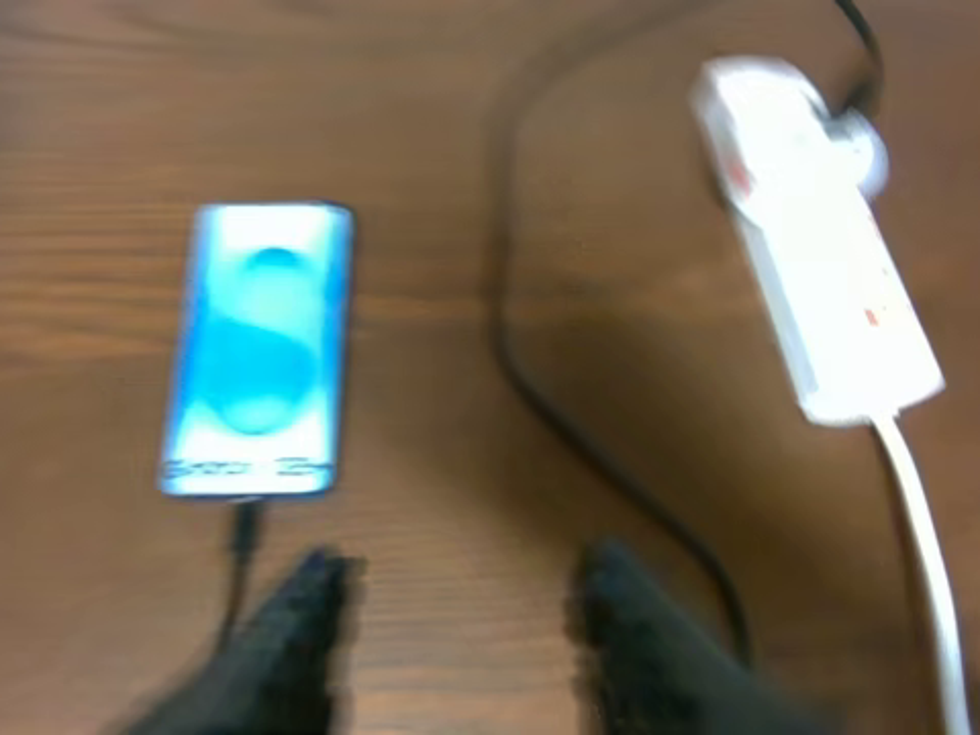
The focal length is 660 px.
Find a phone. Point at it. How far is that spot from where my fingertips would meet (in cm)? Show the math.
Where the fingertips would meet: at (447, 608), depth ≈ 9.5 cm
Phone: at (254, 425), depth ≈ 30.6 cm
Ahead = object depth - fingertip depth = 30.6 - 9.5 = 21.1 cm
Right of the fingertips ≈ -9.0 cm
Down from the fingertips ≈ -0.7 cm
Straight-line distance = √(ahead² + right² + down²) = √(21.1² + (-9.0)² + (-0.7)²) = 22.9 cm
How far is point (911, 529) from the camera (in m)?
0.30
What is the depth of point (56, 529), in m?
0.29
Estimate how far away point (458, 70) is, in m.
0.41
